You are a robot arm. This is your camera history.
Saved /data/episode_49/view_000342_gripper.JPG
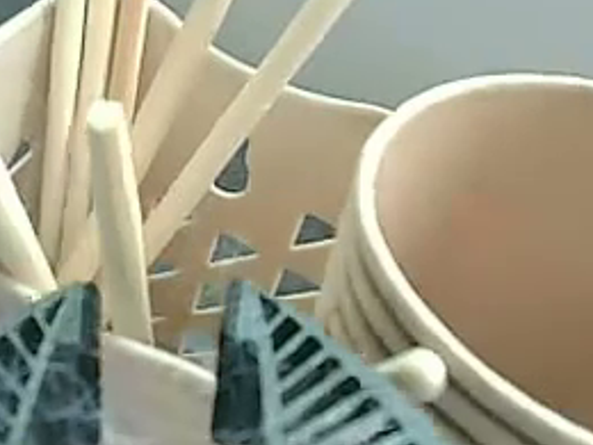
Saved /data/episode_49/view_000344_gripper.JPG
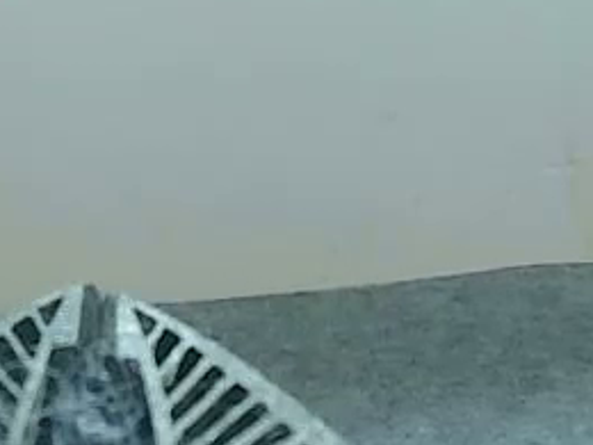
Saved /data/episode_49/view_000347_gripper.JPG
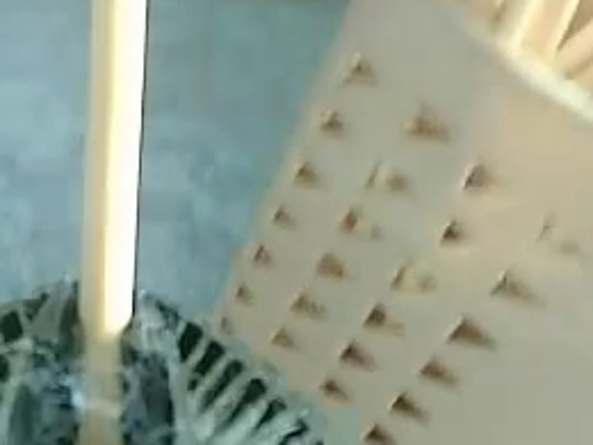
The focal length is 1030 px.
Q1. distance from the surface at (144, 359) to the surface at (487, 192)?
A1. 10.2 cm

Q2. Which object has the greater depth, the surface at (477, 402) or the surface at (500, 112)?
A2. the surface at (477, 402)

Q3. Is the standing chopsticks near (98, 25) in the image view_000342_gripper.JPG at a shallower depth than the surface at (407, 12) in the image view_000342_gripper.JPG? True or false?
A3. true

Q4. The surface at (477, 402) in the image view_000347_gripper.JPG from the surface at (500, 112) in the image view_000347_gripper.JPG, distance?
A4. 7.0 cm

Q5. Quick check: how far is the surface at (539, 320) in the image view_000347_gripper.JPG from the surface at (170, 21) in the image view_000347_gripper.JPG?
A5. 22.7 cm

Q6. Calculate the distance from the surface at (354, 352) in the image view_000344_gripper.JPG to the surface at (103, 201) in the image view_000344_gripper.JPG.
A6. 13.3 cm

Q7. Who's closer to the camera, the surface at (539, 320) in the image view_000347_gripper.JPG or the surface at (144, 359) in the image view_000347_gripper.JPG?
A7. the surface at (144, 359) in the image view_000347_gripper.JPG

